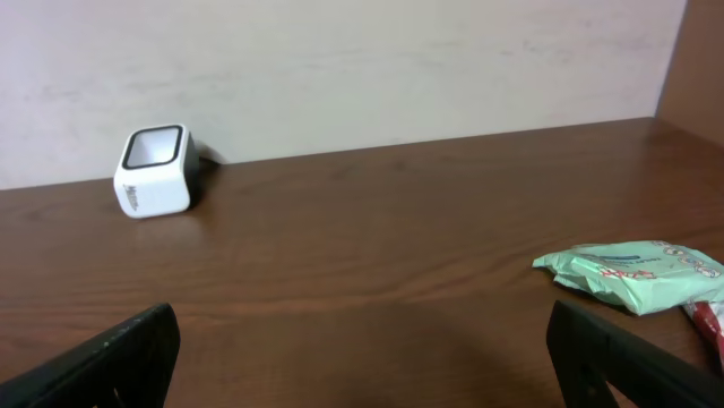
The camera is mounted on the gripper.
[request] You're trying to reach the pale teal packet at 647,275. Move left or right?
[reply] Right
[request] Tell me how much farther the gripper must advance to line up with the pale teal packet at 647,275. Measure in inches.
[reply] 6.3 in
